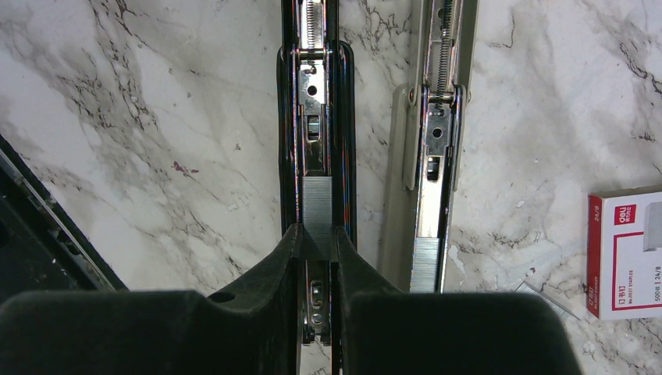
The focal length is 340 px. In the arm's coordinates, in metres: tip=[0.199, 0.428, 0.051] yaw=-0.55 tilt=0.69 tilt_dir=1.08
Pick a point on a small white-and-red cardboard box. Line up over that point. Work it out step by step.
Small white-and-red cardboard box: at (624, 269)
Where the gripper would land: (326, 211)
Offset right in the picture ~ 0.154 m
Offset up in the picture ~ -0.028 m
Picture right, in the arm's axes = (cos(yaw), sin(yaw)) = (cos(-0.55), sin(-0.55)) = (0.853, -0.523)
Picture up, in the arm's axes = (-sin(yaw), cos(yaw)) = (0.523, 0.853)
Move = offset right * picture right + offset up * picture up = 0.154 * (0.853, -0.523) + (-0.028) * (0.523, 0.853) = (0.117, -0.104) m
New position = tip + move = (0.199, 0.428) + (0.117, -0.104) = (0.316, 0.324) m
Distance to move = sqrt(0.117**2 + (-0.104)**2) = 0.157 m
Lined up before the move (within 0.02 m)? 0.157 >= 0.02, so no
